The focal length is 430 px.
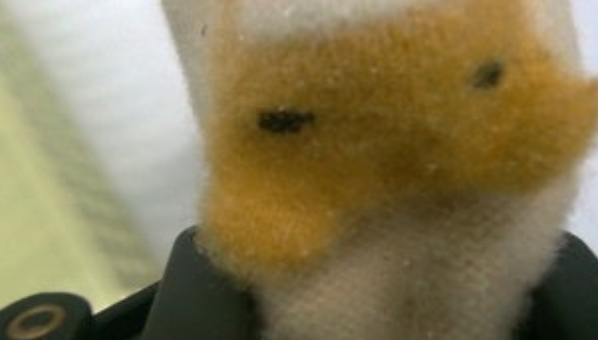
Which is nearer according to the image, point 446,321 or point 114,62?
point 446,321

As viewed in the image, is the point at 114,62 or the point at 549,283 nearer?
the point at 549,283

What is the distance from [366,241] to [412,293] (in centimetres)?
1.0

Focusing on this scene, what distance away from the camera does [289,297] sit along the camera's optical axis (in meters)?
0.065

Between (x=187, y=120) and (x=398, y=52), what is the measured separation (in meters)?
0.188

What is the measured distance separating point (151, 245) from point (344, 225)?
0.555 feet

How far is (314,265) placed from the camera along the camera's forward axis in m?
0.063

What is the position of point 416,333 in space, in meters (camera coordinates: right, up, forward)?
(0.018, -0.025, 0.063)

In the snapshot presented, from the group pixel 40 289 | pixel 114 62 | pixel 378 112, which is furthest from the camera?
pixel 114 62

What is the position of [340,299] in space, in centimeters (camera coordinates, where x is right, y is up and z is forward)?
(0.6, -1.9, 6.3)

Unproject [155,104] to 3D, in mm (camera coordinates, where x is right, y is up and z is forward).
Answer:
(-74, 34, 229)

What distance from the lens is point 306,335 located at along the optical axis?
0.065m

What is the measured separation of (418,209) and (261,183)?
0.074ft

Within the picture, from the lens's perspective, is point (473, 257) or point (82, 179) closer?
point (473, 257)

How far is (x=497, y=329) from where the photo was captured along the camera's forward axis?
0.208 ft

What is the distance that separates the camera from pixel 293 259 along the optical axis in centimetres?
6.3

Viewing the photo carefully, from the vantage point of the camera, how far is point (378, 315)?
6.3 centimetres

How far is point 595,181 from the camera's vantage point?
21.1cm

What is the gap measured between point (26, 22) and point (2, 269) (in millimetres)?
131

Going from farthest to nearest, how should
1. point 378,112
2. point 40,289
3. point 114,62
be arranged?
point 114,62, point 40,289, point 378,112

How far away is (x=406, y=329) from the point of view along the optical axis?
0.063 m

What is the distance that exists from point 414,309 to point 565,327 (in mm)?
21

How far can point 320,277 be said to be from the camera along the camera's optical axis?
63 millimetres
